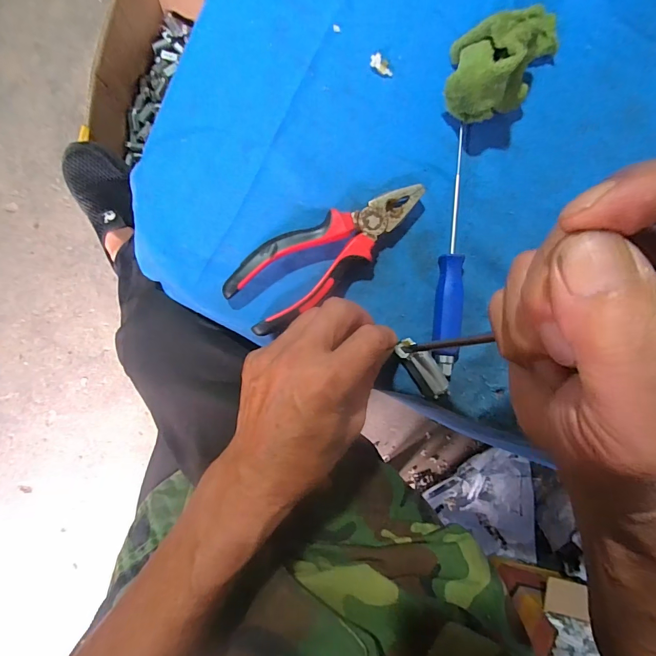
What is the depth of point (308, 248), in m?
0.272
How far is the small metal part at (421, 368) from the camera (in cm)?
28.9
